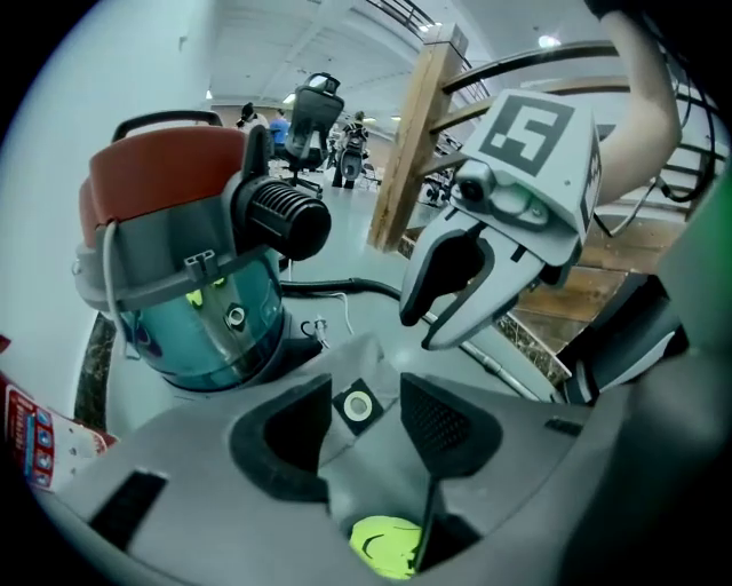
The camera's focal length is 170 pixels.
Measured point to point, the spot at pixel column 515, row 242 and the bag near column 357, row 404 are 38.7 centimeters apart.
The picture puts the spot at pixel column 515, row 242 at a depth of 9.2 centimeters.
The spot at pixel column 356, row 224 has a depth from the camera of 127.1 centimeters.
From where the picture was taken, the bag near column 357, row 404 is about 33.5 centimeters away.
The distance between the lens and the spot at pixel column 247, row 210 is 11.3 centimeters.
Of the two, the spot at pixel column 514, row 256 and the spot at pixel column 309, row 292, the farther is the spot at pixel column 309, row 292.
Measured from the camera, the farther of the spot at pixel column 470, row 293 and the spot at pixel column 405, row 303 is the spot at pixel column 405, row 303.
